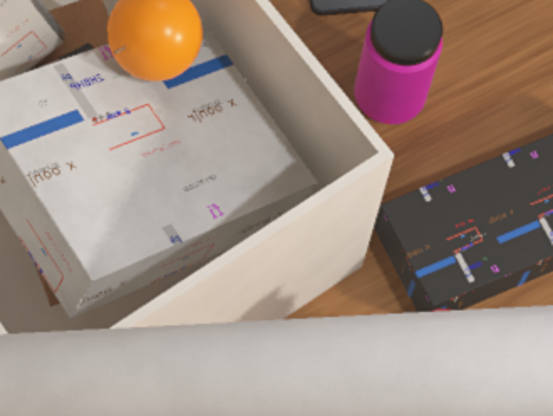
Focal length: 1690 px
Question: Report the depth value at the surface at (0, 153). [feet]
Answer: I'd estimate 4.0 ft.

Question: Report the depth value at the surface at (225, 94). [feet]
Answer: I'd estimate 4.3 ft.

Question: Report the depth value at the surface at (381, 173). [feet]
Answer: I'd estimate 4.0 ft.

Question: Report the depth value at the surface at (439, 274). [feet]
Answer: I'd estimate 4.4 ft.

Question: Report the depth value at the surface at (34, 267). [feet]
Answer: I'd estimate 4.5 ft.

